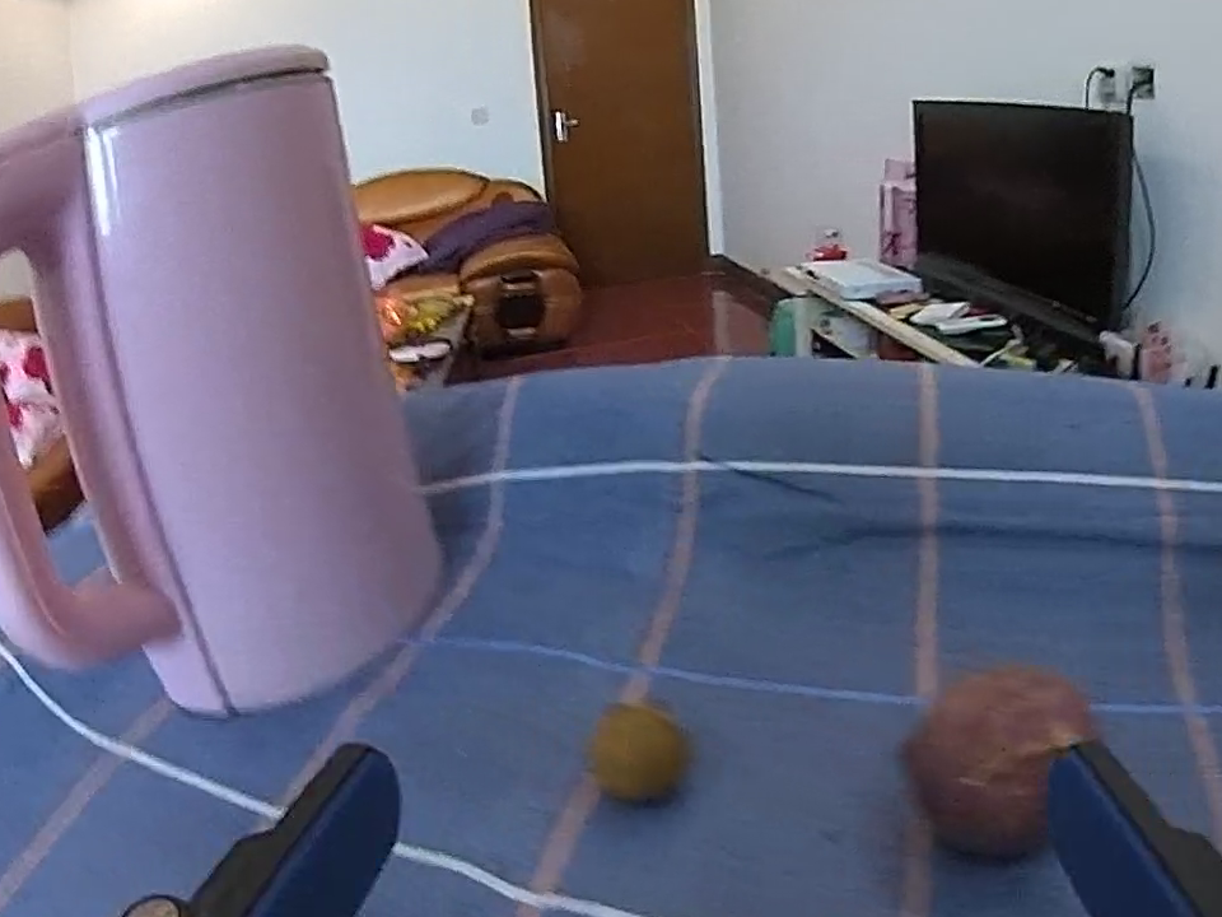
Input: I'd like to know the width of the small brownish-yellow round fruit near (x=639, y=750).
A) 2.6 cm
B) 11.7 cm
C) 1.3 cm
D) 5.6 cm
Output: A
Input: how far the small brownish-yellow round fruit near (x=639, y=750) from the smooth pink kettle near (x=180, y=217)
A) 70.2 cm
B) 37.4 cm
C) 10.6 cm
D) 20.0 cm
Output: D
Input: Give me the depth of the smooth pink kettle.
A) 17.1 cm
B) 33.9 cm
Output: A
